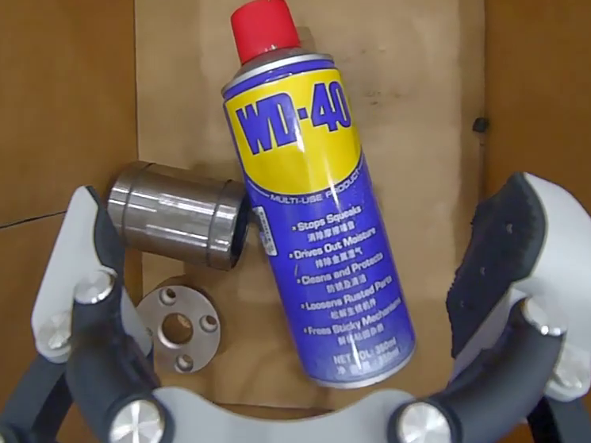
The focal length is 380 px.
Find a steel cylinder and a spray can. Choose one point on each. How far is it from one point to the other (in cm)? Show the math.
Steel cylinder: pixel (175, 227), depth ≈ 20.6 cm
Spray can: pixel (314, 210), depth ≈ 17.7 cm
Difference in the image plane ≈ 7.4 cm
Depth difference = 20.6 − 17.7 = 2.9 cm
Total distance = √(difference in the image plane² + depth difference²) = √(7.4² + 2.9²) = 7.9 cm
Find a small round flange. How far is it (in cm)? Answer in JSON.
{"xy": [182, 324], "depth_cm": 24.0}
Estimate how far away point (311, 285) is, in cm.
18.2
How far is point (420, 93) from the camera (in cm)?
23.2
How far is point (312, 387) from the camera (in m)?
0.250
